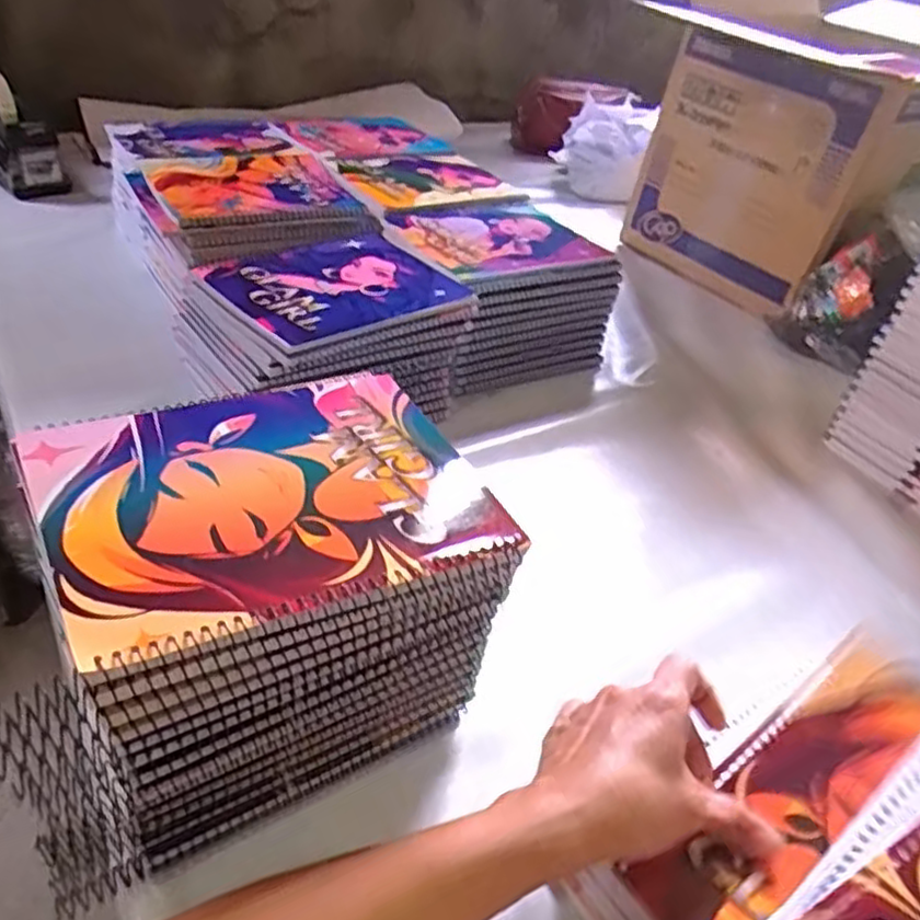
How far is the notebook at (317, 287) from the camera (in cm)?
64.8
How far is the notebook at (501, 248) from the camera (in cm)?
77.3
